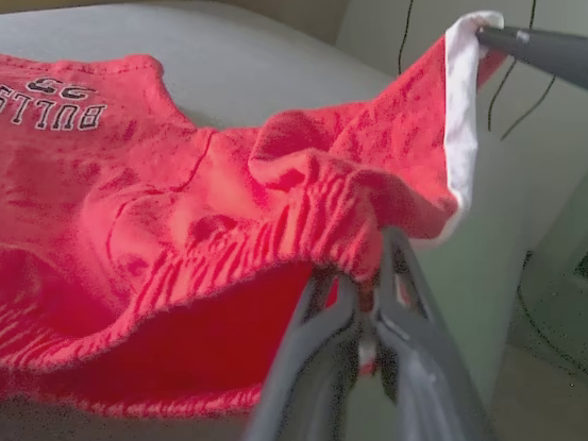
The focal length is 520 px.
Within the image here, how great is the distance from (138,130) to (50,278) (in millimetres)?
150

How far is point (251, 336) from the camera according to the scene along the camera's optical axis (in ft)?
0.440

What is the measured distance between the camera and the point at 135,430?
0.714 ft

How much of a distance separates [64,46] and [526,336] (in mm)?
767

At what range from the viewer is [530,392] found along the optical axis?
2.476 feet

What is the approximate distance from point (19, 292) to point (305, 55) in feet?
1.871

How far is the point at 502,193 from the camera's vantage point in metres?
0.565

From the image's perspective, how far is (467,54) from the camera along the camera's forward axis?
0.914ft

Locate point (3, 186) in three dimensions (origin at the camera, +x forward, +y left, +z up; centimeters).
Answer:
(24.2, 12.6, 1.5)

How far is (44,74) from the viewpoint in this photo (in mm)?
328

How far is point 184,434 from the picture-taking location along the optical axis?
0.224 metres

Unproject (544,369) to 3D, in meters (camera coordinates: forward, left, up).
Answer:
(0.805, -0.405, -0.242)

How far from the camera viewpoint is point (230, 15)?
744 mm

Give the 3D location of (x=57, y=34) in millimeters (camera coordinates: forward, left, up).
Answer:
(470, 203, 162)

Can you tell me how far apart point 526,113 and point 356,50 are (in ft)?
1.168

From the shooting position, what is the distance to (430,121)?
26.9cm

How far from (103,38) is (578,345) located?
0.788m
